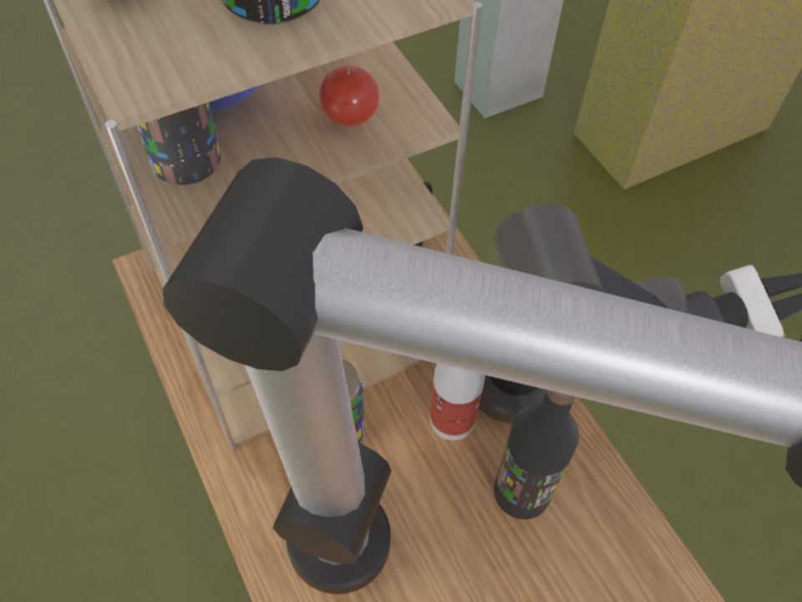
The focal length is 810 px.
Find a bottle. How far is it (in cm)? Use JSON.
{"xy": [454, 401], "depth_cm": 101.5}
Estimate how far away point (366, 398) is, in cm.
114.4
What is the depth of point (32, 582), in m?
1.84
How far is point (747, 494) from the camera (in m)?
1.99
